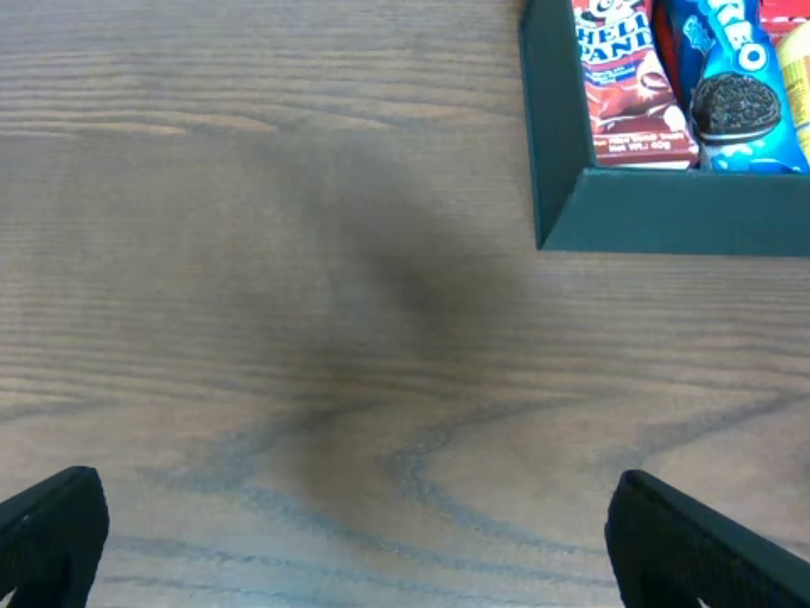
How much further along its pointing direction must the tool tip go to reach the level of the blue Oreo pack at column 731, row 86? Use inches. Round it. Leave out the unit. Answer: 9
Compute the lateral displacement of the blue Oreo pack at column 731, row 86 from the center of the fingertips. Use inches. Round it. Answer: right by 7
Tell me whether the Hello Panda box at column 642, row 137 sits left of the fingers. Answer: No.
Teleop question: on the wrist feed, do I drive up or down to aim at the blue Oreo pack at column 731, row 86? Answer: up
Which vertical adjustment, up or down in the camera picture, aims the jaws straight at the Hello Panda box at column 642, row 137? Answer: up
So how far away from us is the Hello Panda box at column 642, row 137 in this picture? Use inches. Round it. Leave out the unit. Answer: 11
